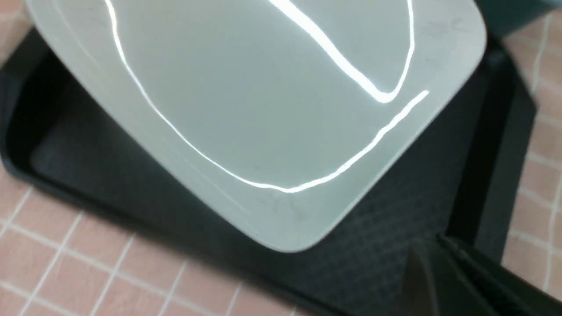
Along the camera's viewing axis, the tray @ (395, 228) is 14 inches out.
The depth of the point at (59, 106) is 14 inches.
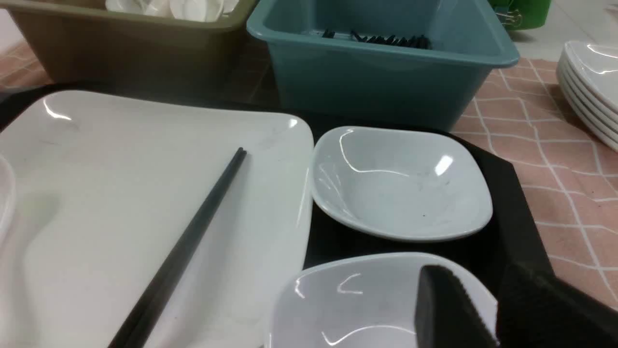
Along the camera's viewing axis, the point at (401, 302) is 10 inches out.
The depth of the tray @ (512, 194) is 13 inches.
